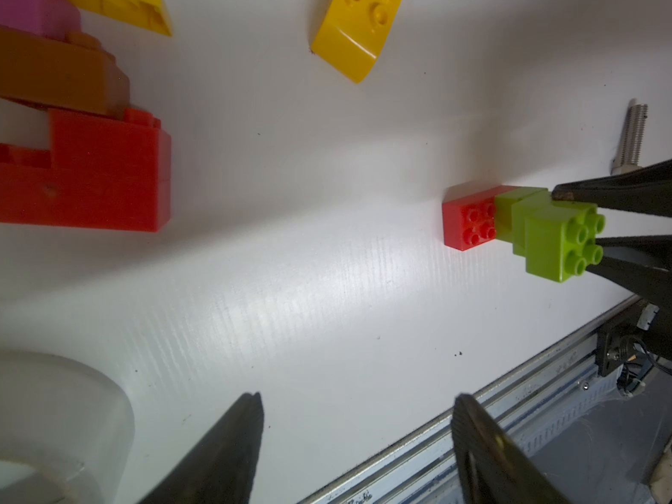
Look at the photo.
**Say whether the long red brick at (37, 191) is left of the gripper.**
Yes.

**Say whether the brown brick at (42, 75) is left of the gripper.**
Yes.

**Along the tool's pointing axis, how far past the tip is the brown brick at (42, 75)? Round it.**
4 cm.

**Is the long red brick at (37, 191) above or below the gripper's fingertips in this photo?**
Above.

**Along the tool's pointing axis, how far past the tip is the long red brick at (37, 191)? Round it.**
3 cm.

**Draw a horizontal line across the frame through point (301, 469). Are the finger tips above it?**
Yes.

